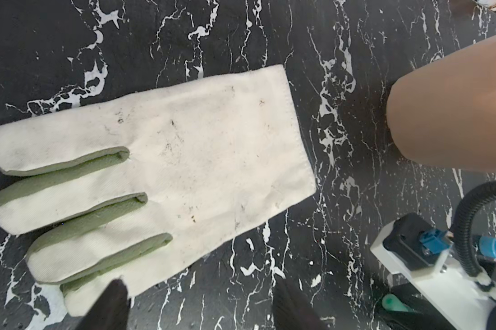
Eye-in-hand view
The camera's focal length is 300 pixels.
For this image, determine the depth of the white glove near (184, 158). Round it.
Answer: The white glove near (184, 158) sits 0.25 m from the camera.
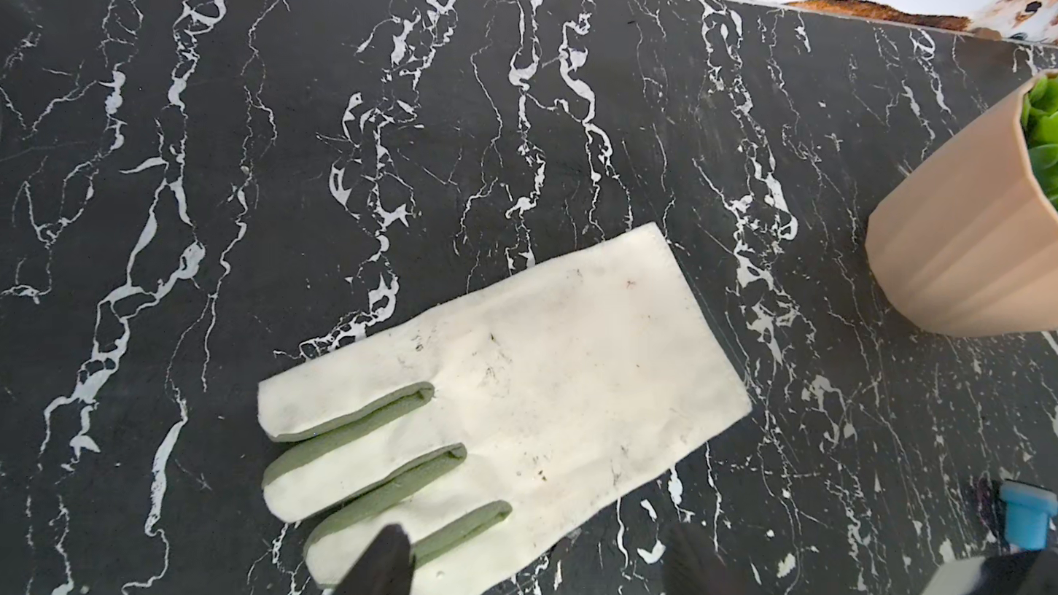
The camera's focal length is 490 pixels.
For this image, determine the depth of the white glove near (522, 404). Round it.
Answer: The white glove near (522, 404) sits 0.27 m from the camera.
